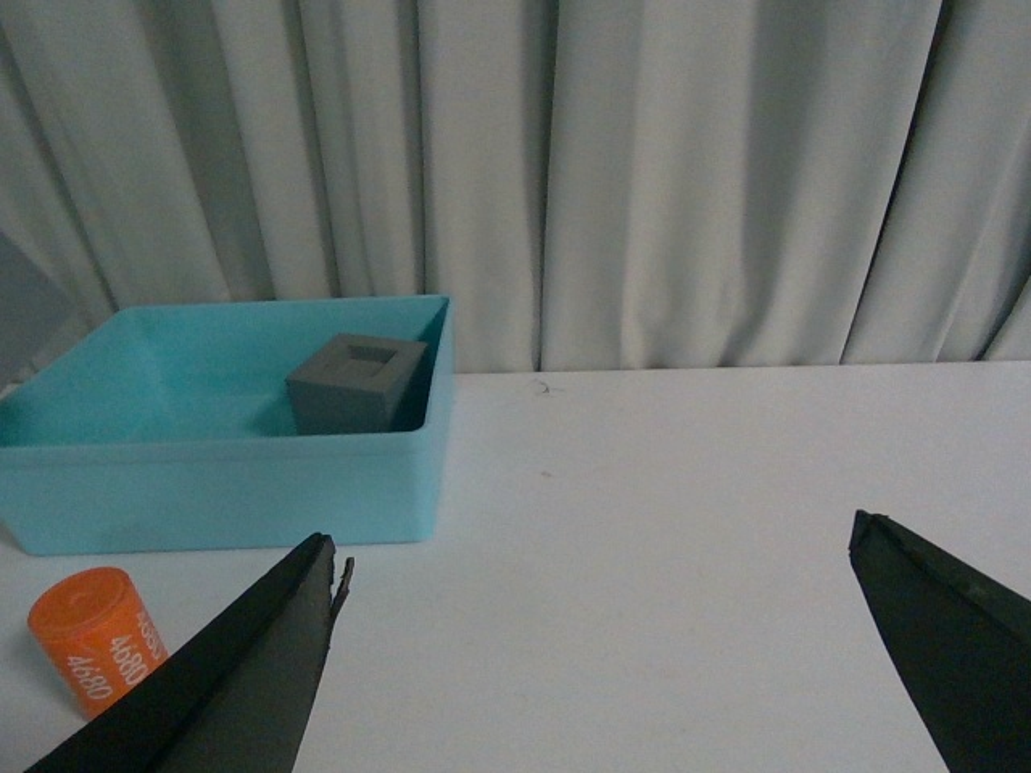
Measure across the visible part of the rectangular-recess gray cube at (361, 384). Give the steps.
Real size: about 9.7 cm
Edges: (287, 384), (408, 384)
Size in the image = 408 - 287 = 121 px
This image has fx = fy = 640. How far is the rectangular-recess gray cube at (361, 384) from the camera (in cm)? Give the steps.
Distance from the camera = focal length * real size / size in the image = 640 * 9.7 / 121 = 51.3 cm
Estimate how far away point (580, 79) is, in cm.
52.0
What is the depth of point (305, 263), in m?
0.62
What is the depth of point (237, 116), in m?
0.53
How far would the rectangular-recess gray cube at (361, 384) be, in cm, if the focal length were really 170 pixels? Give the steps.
Distance from the camera = focal length * real size / size in the image = 170 * 9.7 / 121 = 13.6 cm
